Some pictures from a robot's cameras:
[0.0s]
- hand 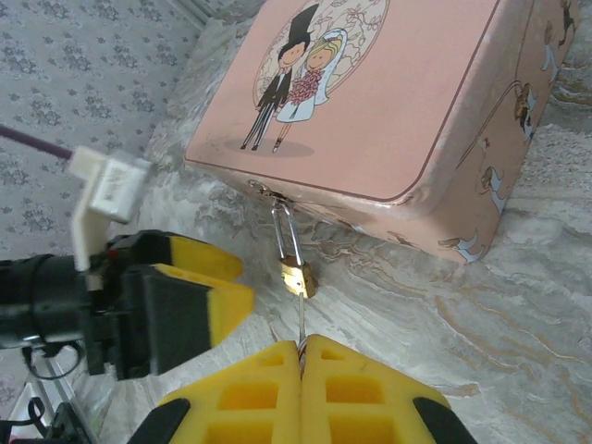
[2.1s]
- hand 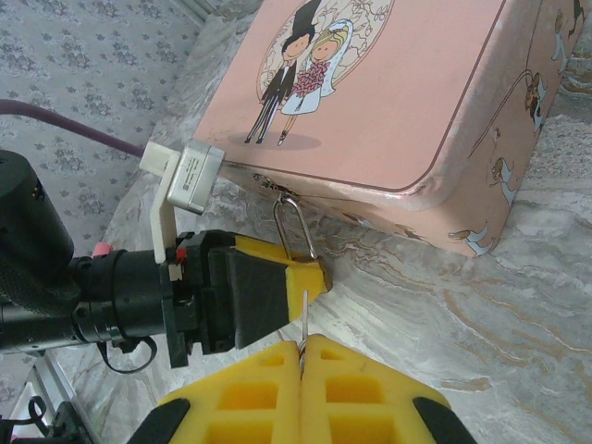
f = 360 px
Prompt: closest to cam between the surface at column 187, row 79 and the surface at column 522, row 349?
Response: The surface at column 522, row 349.

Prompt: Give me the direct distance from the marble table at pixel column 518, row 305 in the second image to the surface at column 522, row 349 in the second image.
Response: About 21 millimetres.

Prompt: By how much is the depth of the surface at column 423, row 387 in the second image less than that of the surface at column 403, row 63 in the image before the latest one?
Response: 101 millimetres.

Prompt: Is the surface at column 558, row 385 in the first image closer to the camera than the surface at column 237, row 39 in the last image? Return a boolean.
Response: True

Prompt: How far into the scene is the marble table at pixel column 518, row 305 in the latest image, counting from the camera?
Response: About 181 millimetres.

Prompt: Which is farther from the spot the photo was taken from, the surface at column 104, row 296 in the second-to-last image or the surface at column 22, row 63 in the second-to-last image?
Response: The surface at column 22, row 63 in the second-to-last image.

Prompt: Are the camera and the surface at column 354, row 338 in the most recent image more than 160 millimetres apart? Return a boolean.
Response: True

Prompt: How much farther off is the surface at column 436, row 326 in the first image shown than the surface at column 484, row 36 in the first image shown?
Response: About 62 millimetres.

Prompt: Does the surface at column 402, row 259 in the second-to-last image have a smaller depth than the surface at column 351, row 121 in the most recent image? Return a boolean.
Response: False

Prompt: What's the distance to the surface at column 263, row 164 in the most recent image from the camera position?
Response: About 219 millimetres.

